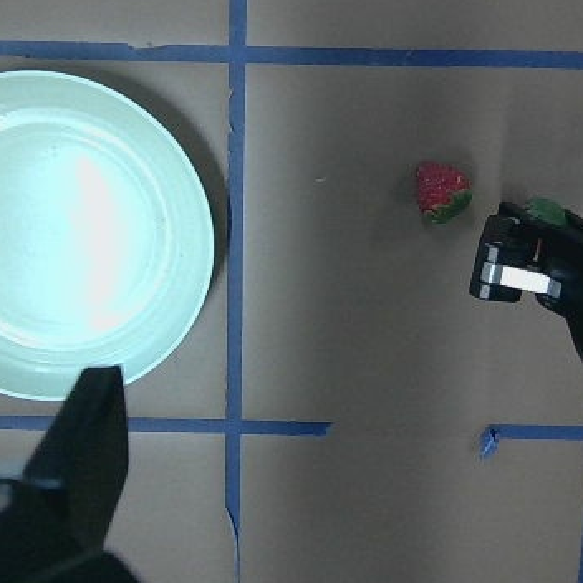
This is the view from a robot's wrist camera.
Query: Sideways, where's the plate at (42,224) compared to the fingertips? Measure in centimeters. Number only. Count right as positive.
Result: -17.4
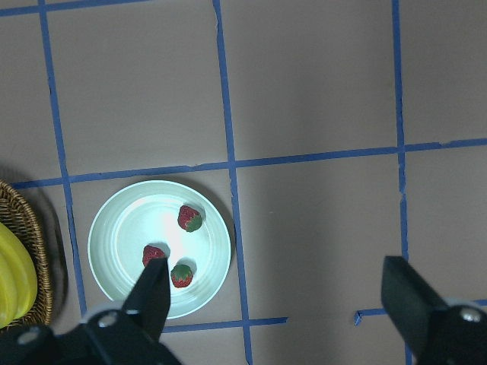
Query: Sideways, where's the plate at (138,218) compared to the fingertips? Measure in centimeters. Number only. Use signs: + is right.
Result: -17.8
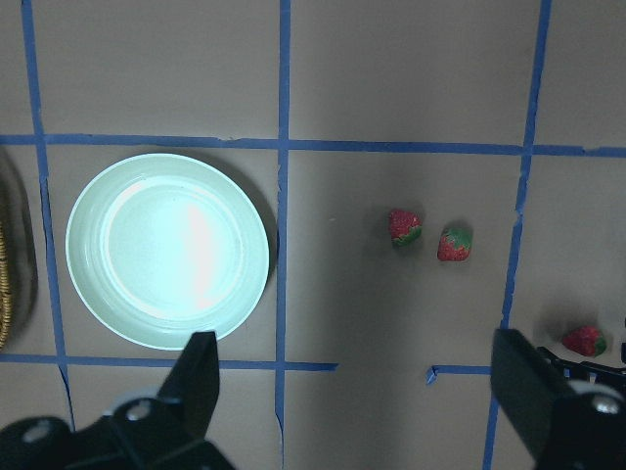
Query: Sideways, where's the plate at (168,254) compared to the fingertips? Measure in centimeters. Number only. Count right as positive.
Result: -17.3
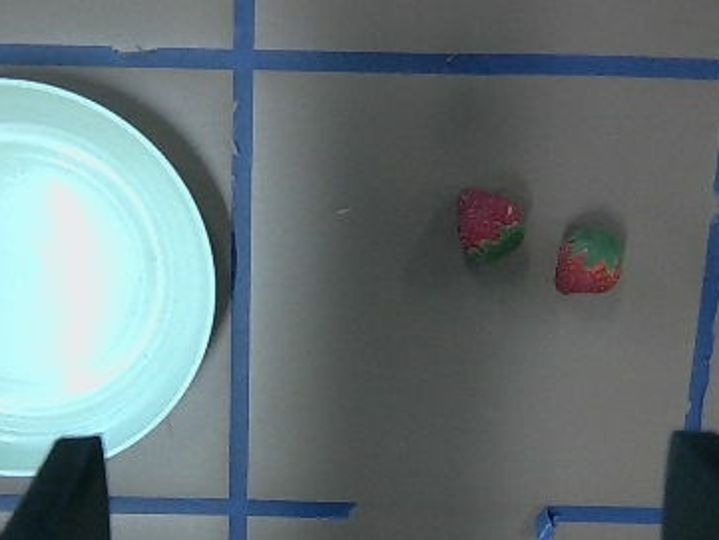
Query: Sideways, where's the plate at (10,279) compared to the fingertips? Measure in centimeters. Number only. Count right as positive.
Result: -17.2
